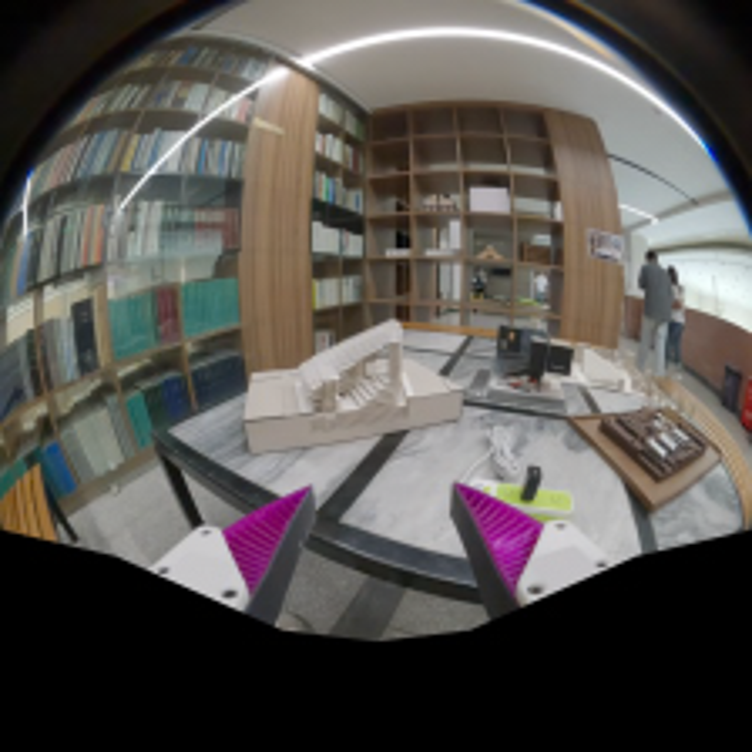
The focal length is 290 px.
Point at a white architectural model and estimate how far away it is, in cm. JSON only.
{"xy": [357, 387], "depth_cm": 74.2}
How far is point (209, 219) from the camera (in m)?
1.355
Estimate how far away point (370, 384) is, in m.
0.713
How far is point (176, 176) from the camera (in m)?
1.029
